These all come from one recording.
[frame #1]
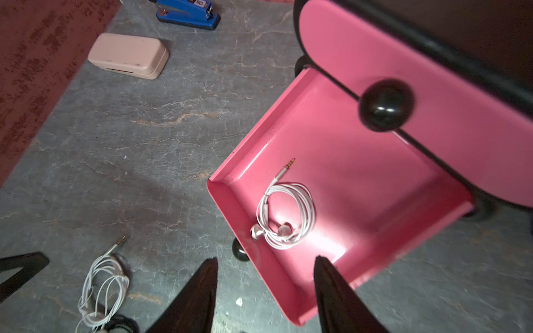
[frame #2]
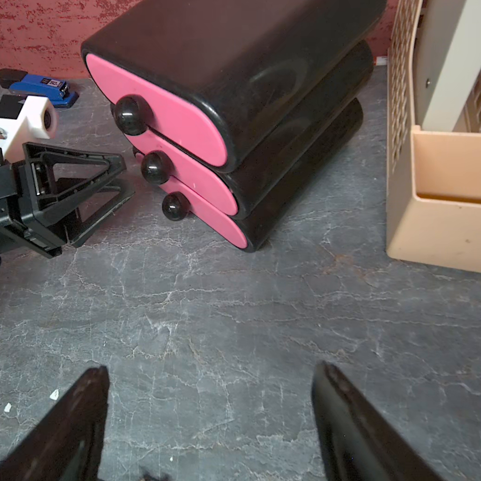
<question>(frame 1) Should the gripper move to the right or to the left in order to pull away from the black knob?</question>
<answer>left</answer>
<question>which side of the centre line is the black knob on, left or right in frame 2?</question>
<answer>left</answer>
